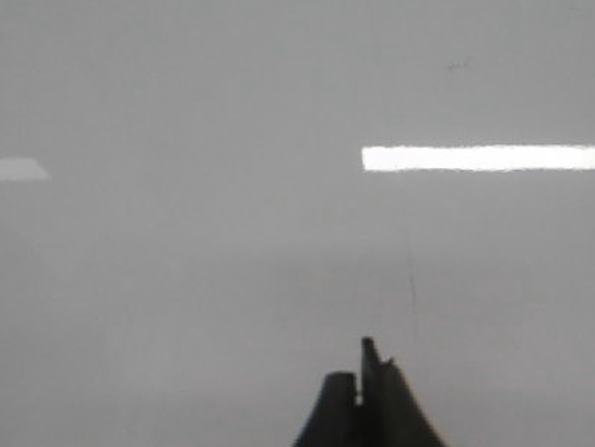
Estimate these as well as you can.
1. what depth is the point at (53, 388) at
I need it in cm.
32.7
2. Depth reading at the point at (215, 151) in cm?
32.2
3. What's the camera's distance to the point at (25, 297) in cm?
33.5
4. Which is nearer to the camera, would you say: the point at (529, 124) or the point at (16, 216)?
point at (529, 124)
